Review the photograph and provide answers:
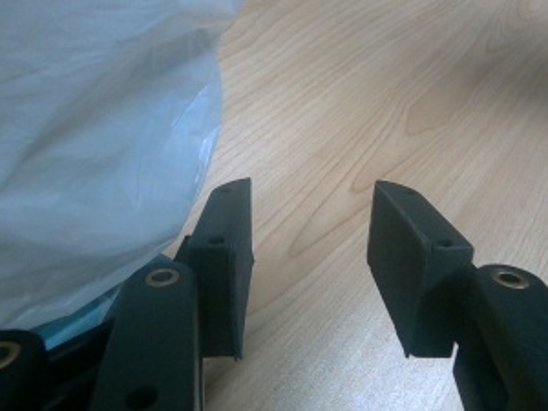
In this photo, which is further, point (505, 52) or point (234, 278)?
point (505, 52)

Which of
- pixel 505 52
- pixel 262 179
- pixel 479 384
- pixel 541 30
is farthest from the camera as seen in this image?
pixel 541 30

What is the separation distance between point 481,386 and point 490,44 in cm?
30.3

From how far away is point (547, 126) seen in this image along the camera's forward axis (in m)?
0.255

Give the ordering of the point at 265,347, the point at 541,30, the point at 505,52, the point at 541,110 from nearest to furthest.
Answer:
the point at 265,347, the point at 541,110, the point at 505,52, the point at 541,30

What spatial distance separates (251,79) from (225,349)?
17.9 cm

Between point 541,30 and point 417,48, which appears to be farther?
point 541,30

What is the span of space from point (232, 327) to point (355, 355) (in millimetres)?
92

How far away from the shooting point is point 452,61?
10.82 inches

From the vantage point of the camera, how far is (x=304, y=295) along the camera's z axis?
16.5cm

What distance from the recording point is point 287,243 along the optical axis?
176 mm

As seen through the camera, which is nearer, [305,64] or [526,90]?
[305,64]

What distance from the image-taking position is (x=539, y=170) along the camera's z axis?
231 mm

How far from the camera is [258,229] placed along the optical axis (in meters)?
0.177

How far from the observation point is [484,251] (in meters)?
0.193

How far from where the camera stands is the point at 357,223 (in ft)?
0.617

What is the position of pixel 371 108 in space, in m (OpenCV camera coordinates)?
(0.058, -0.057, 0.233)

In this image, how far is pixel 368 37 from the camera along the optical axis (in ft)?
0.892

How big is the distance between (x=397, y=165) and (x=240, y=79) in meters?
0.100

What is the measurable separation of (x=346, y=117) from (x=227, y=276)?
16.9 cm

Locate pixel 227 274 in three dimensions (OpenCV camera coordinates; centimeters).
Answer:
(-0.9, 1.3, 7.7)

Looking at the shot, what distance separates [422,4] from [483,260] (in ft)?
0.726

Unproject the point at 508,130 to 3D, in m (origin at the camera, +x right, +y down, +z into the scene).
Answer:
(0.147, -0.047, 0.245)
